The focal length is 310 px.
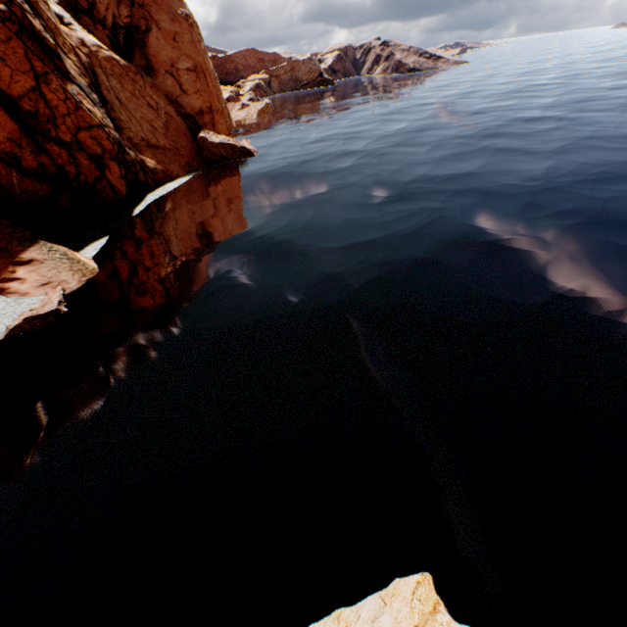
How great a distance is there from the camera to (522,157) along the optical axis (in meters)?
22.9

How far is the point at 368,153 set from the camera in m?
28.4

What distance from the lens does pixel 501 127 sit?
100 ft

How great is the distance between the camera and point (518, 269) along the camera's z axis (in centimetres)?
1223

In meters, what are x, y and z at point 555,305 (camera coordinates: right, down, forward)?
(8.08, -0.28, 10.45)

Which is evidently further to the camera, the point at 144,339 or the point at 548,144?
the point at 548,144

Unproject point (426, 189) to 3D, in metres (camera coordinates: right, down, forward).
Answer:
(7.17, -7.85, 19.86)

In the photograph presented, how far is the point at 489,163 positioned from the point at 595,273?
14827 mm

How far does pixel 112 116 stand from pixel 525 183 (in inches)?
1187

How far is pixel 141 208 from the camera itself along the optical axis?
2314 centimetres

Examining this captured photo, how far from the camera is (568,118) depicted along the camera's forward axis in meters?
30.6

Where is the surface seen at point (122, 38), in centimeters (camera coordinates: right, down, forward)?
(-1836, -2647, 3020)

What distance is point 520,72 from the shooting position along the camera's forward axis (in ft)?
223

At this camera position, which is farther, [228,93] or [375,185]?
[228,93]

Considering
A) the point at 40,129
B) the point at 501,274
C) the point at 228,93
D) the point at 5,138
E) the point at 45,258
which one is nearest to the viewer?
the point at 501,274

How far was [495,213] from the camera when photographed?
53.3 feet

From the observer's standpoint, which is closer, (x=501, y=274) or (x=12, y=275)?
(x=501, y=274)

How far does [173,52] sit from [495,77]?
64717 millimetres

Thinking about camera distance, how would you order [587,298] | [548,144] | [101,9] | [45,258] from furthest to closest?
[101,9]
[548,144]
[45,258]
[587,298]

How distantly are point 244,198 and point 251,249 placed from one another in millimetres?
8309

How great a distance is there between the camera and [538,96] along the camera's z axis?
138 ft

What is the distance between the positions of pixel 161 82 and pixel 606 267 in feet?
135

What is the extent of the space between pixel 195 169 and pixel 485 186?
25.3m
